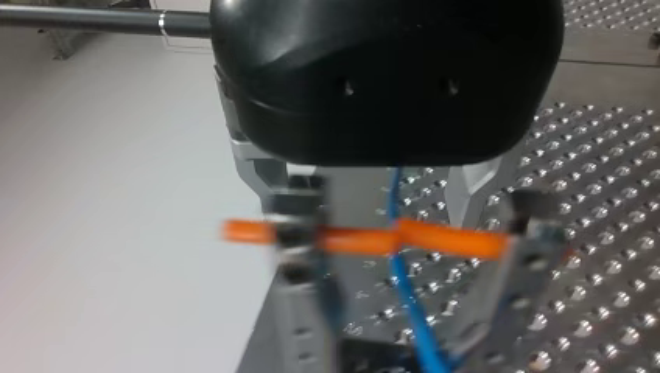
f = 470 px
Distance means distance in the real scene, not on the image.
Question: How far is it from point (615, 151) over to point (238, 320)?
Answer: roughly 877 millimeters

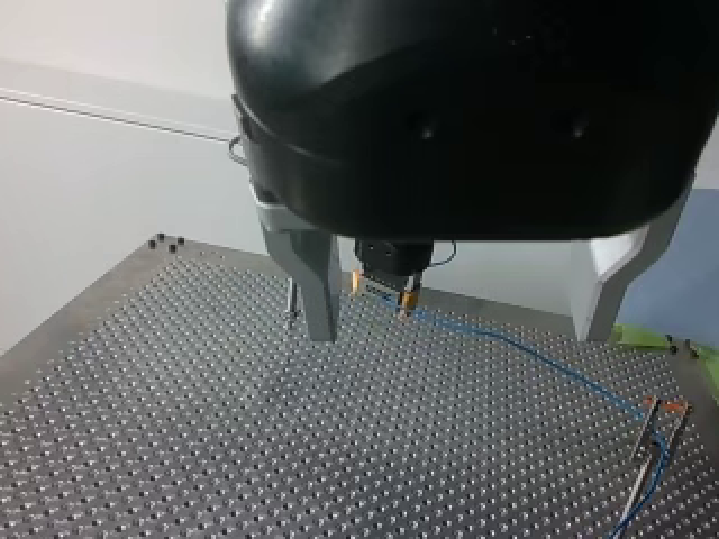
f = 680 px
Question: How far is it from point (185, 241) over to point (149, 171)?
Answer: roughly 543 millimeters

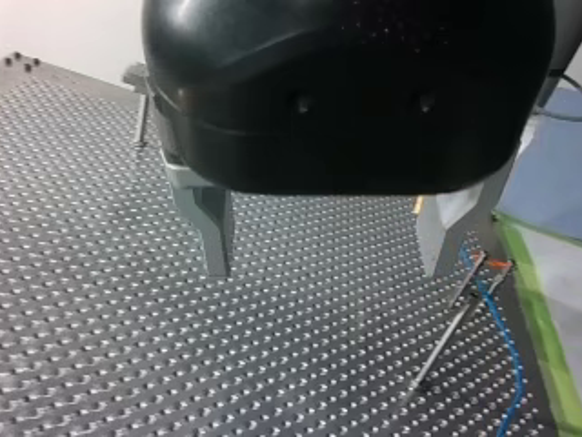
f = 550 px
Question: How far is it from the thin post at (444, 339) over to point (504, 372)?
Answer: roughly 143 millimeters

